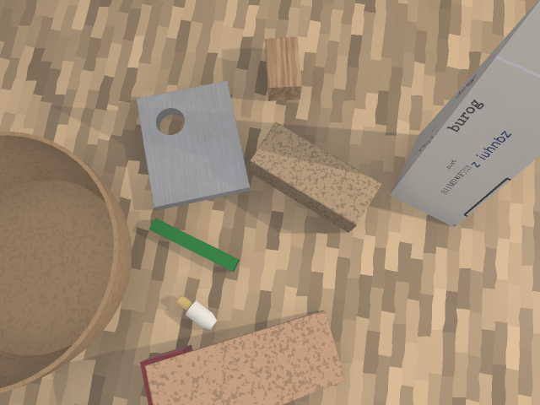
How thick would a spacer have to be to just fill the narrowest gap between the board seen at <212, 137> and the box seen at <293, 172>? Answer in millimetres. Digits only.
4

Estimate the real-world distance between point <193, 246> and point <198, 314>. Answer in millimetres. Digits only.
59

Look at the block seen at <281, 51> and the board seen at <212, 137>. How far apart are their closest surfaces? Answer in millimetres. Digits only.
36

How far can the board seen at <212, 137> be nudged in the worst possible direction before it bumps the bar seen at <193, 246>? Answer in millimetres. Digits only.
9

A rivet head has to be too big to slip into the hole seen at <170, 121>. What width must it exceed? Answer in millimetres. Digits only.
28

